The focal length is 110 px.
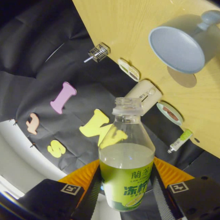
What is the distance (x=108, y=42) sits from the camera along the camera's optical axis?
0.503 metres

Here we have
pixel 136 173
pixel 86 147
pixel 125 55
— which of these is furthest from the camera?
pixel 86 147

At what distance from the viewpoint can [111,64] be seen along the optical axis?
2.533 ft

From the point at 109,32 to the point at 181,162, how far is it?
1.277 metres

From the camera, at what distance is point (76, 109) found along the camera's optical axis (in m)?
0.910

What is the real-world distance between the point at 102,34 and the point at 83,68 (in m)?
0.398

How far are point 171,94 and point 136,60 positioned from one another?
0.273 metres

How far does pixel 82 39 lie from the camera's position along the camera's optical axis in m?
0.760

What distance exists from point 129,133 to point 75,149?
3.504ft

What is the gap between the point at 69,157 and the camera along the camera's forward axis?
41.21 inches

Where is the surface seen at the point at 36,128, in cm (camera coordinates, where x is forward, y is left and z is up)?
(104.0, 85.9, -23.0)

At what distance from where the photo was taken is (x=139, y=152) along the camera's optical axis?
0.096 m

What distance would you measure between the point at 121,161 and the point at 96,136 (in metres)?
0.872

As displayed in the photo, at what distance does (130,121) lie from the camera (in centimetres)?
10.8

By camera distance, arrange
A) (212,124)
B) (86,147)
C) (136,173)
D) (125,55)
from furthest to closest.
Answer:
(86,147) → (125,55) → (212,124) → (136,173)

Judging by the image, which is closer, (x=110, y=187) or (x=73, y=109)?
(x=110, y=187)

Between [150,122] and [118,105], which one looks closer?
[118,105]

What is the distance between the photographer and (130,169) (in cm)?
9.0

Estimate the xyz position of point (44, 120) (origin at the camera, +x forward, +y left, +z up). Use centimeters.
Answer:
(100.6, 70.8, -11.7)

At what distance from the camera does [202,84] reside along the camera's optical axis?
21.0cm

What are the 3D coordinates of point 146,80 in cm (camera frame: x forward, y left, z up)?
(47.7, -16.7, 15.8)

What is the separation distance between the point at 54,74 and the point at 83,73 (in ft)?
1.049
